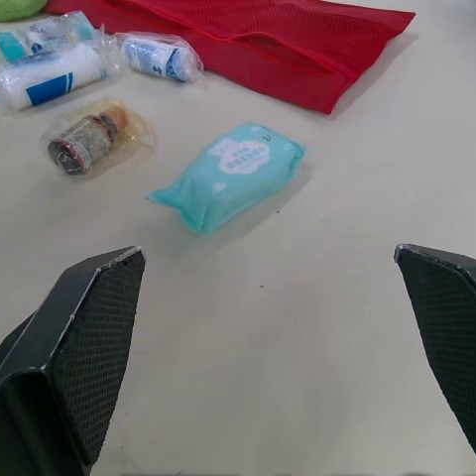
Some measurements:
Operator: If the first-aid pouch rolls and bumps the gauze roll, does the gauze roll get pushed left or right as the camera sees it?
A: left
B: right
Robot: A
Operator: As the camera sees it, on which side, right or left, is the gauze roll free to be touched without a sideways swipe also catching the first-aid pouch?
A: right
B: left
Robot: B
